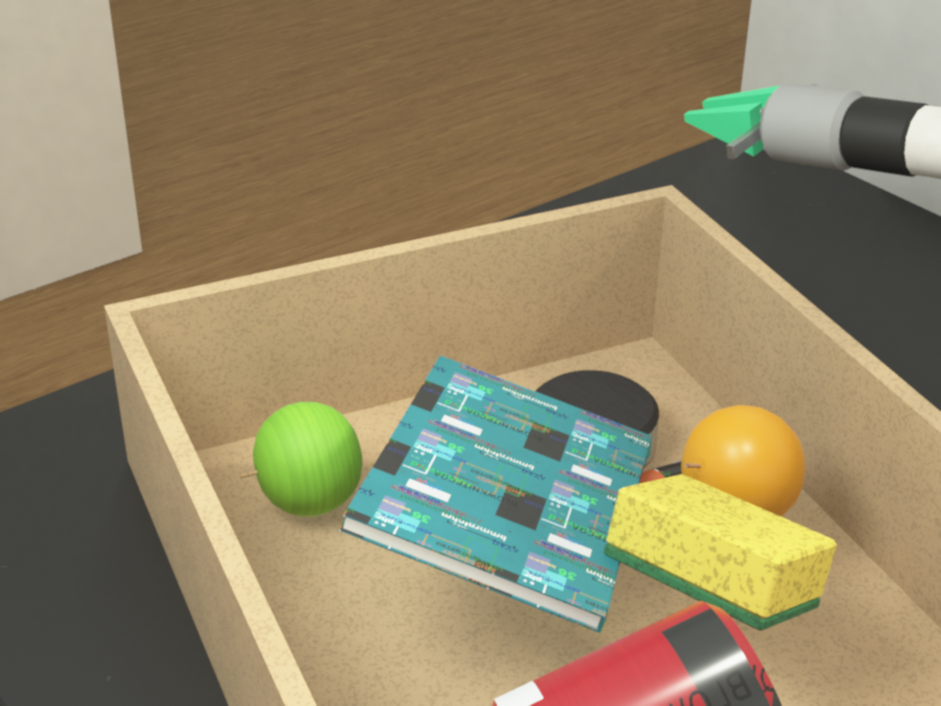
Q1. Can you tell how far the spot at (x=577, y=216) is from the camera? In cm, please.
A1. about 100.7 cm

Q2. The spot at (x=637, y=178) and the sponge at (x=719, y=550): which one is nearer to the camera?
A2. the sponge at (x=719, y=550)

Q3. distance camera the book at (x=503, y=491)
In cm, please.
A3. about 80.7 cm

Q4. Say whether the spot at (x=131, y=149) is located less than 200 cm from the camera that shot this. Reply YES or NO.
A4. NO

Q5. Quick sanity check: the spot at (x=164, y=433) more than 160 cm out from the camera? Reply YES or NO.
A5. NO

